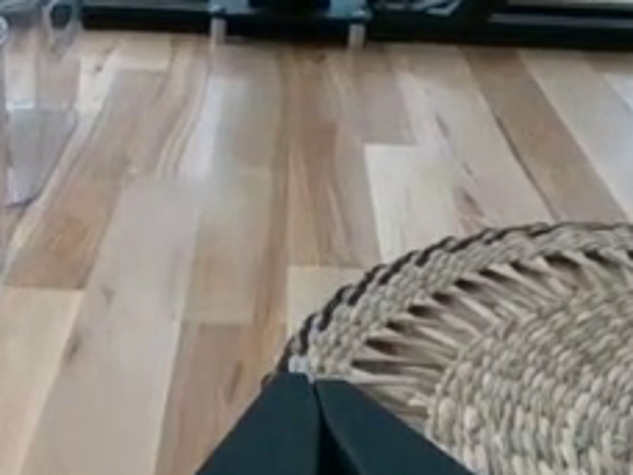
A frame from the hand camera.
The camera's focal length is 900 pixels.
How much more distant from the viewpoint is pixel (476, 204) than pixel (481, 390)?
0.149 meters
From this vantage point, how far off is pixel (545, 418)?
0.326 meters
please estimate depth for pixel (465, 29)
0.746 meters
i need the depth for pixel (281, 340)
0.365 meters
